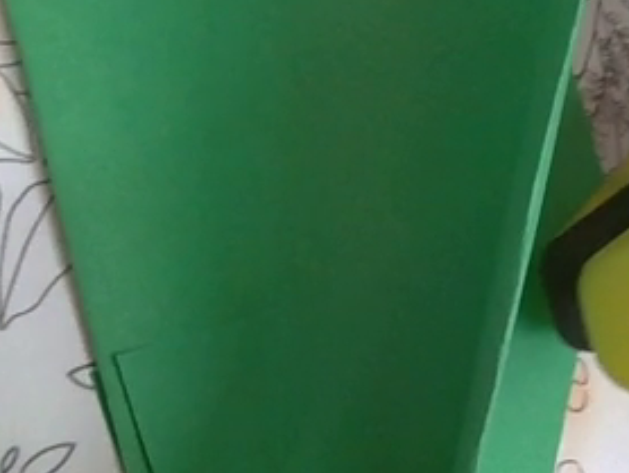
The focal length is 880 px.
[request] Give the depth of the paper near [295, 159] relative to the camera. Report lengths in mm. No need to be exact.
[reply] 111
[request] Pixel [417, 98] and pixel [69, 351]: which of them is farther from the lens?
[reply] pixel [417, 98]
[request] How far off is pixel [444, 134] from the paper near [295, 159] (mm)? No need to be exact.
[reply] 22
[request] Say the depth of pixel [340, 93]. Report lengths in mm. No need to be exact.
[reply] 116
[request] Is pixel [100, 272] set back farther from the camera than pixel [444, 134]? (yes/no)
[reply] No
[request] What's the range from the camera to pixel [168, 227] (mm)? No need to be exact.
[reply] 102
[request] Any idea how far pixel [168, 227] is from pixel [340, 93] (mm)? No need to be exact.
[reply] 29
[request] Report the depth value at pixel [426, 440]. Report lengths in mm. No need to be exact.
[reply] 107
